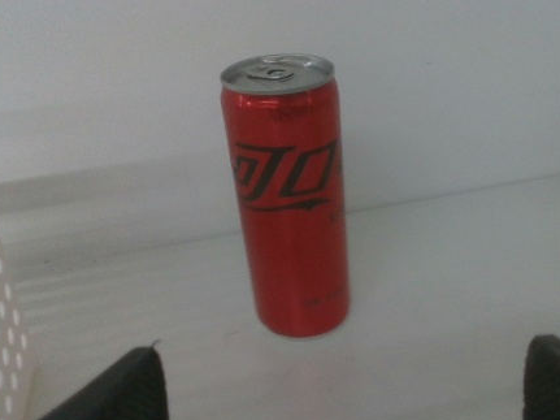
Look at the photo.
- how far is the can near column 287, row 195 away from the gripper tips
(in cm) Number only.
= 16.2
